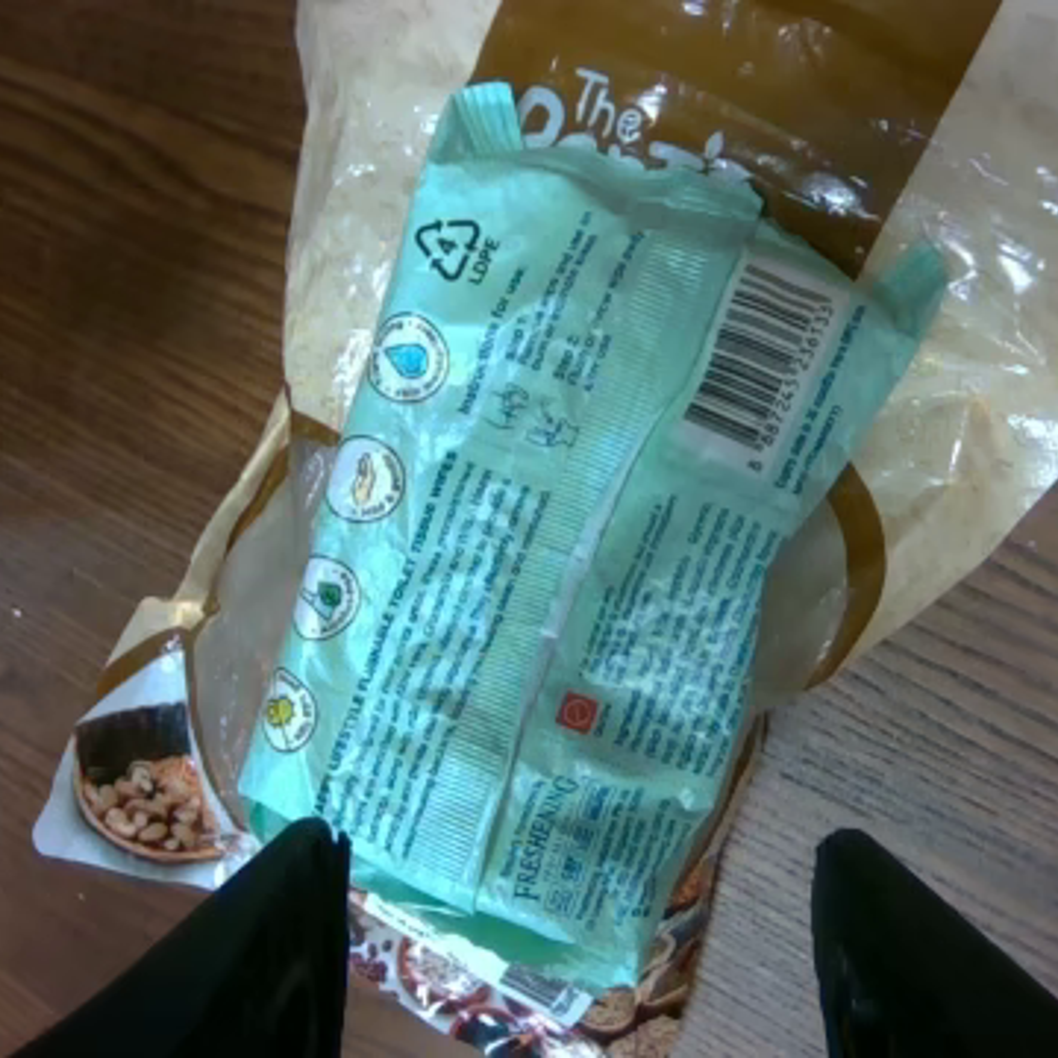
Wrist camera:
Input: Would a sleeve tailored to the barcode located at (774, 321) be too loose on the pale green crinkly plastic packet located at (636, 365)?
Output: no
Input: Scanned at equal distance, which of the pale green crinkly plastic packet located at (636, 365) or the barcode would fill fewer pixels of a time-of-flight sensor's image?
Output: the barcode
